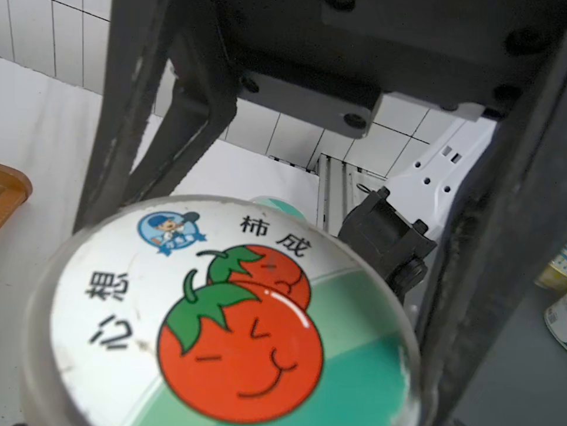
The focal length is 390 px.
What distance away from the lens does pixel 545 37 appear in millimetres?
89

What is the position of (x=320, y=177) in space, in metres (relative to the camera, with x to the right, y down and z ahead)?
(0.057, -0.054, 0.674)

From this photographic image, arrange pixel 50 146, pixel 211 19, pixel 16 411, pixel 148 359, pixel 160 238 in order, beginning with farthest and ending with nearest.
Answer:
pixel 50 146 → pixel 16 411 → pixel 211 19 → pixel 160 238 → pixel 148 359

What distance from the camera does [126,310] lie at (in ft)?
0.245

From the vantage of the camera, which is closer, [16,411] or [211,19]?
[211,19]

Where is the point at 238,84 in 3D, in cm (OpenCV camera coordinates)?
(-1.7, -4.4, 14.3)

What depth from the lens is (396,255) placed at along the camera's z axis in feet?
1.291

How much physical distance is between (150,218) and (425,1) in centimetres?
7.6

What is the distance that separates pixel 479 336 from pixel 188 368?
0.184 feet

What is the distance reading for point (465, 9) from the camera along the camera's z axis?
0.090m

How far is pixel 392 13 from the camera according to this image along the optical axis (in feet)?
0.316

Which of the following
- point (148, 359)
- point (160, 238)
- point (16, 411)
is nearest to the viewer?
point (148, 359)

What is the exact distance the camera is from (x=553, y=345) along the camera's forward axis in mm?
598

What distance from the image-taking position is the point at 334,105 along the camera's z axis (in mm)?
128

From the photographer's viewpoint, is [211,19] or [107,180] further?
[211,19]

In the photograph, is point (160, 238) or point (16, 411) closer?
point (160, 238)

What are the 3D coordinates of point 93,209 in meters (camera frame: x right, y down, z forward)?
(-0.049, -0.001, 0.096)

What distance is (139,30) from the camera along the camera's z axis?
9.5cm

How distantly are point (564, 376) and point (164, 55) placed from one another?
25.29 inches

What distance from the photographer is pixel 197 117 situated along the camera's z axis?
14.1 centimetres

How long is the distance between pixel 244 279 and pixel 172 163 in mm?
66

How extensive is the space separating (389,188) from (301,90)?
1.015 ft

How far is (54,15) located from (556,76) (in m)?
0.735
